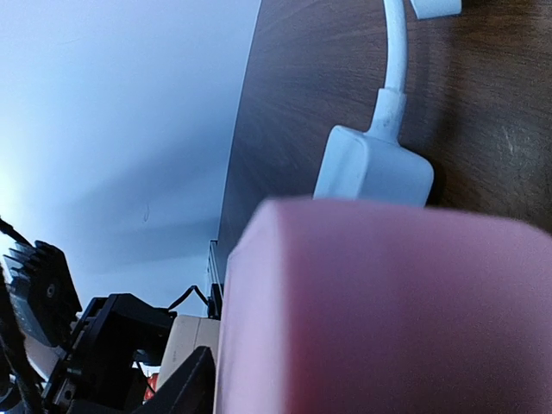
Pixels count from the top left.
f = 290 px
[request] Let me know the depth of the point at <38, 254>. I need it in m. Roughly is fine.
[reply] It's 0.10 m away.
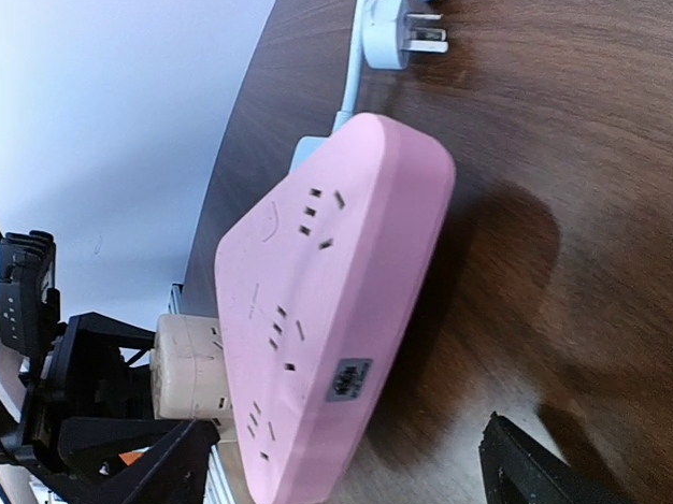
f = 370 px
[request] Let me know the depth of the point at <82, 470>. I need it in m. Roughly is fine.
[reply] It's 0.12 m away.
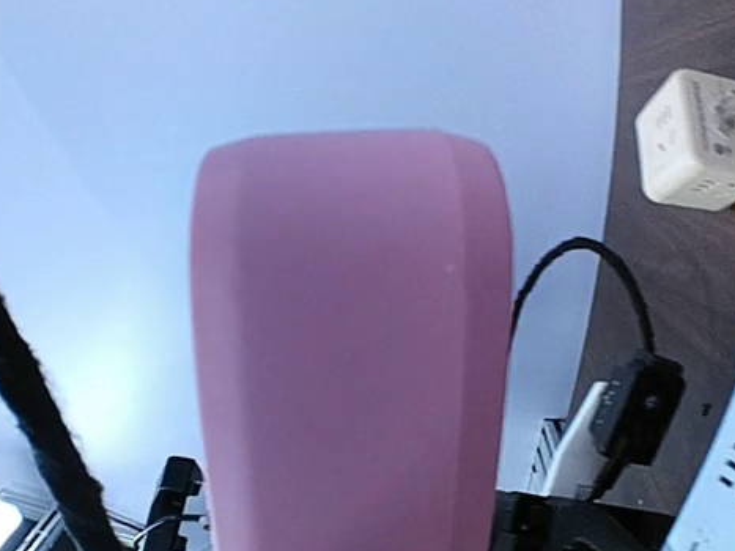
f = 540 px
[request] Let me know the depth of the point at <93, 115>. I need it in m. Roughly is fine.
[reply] It's 0.55 m away.
